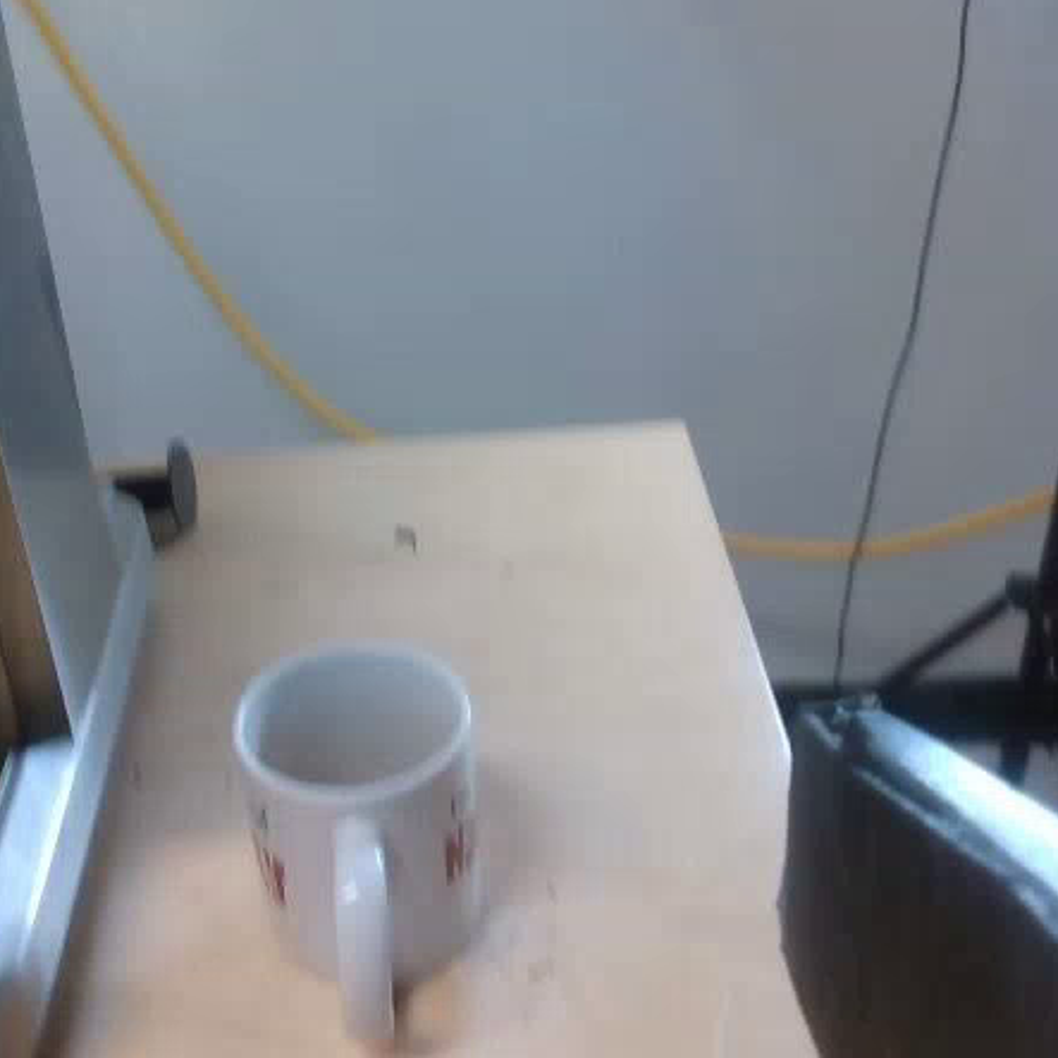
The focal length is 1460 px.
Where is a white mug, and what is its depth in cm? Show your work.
Pixel: (354, 734)
Edge pixels: (255, 849), (475, 835)
Apparent span = sqrt((475 - 255)^2 + (849 - 835)^2) = 220 px
True span: about 7.5 cm
Depth = focal length * true span / apparent span = 1460 * 7.5 / 220 = 49.8 cm
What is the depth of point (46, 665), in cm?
55.2
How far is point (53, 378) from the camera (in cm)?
59.8
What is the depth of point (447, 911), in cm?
50.5
